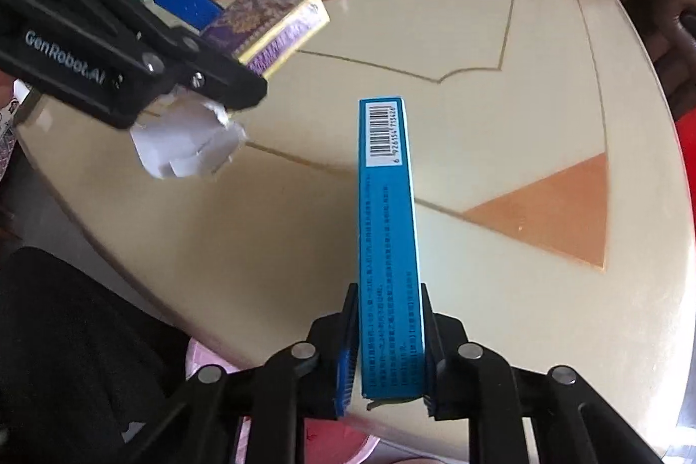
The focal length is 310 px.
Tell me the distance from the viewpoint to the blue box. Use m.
Somewhere near 0.085 metres.

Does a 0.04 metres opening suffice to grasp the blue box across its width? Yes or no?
yes

